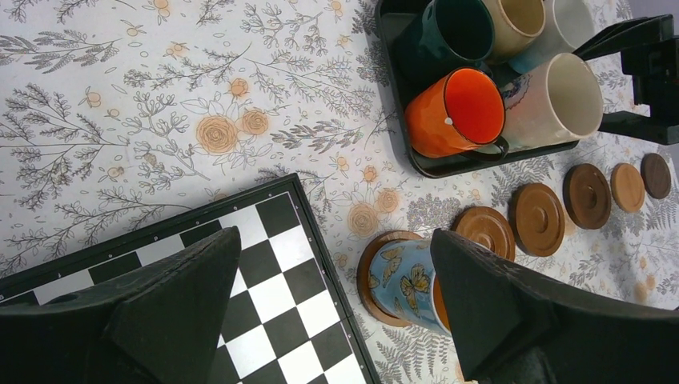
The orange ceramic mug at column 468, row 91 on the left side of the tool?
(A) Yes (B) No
B
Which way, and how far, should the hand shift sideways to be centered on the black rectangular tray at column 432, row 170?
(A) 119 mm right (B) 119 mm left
A
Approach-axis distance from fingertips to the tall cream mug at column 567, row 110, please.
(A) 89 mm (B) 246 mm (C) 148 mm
B
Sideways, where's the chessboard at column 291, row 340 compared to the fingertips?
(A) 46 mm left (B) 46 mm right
A
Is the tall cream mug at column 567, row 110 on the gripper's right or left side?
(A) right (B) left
A
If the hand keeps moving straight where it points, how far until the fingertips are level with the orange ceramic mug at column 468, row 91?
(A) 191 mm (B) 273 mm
B
